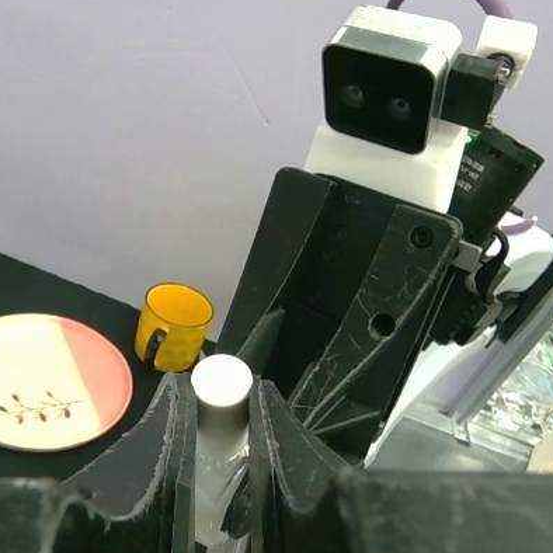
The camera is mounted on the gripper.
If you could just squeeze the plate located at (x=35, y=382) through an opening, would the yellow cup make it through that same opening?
Yes.
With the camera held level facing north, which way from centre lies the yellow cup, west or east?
West.
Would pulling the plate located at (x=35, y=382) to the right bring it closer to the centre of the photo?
Yes.
